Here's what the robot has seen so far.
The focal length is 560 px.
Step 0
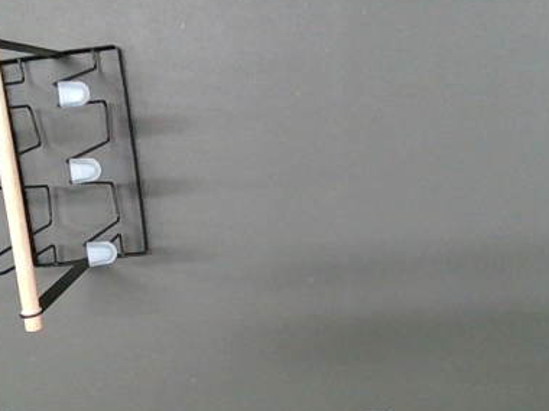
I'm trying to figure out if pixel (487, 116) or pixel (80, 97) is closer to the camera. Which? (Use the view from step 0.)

Pixel (80, 97)

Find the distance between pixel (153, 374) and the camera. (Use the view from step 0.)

Approx. 65 centimetres

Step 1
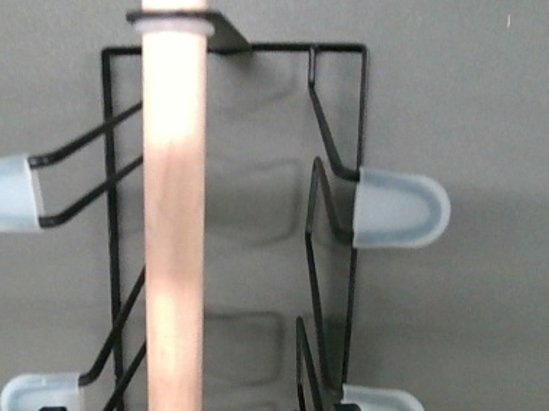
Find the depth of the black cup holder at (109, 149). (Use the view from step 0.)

Approx. 61 centimetres

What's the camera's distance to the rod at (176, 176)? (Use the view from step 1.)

Approx. 12 centimetres

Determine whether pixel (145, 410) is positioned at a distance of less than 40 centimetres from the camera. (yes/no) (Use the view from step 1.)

Yes

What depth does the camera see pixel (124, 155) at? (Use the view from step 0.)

Approx. 61 centimetres

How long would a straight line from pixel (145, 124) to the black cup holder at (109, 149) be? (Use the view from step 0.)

Approx. 5 centimetres

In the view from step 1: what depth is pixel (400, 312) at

Approx. 31 centimetres

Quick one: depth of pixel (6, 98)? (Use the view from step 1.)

Approx. 29 centimetres

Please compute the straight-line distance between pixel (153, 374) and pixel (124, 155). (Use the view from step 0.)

Approx. 26 centimetres

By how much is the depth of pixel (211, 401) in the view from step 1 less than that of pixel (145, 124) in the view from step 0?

28 centimetres

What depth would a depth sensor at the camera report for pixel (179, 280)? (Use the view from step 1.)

Approx. 13 centimetres

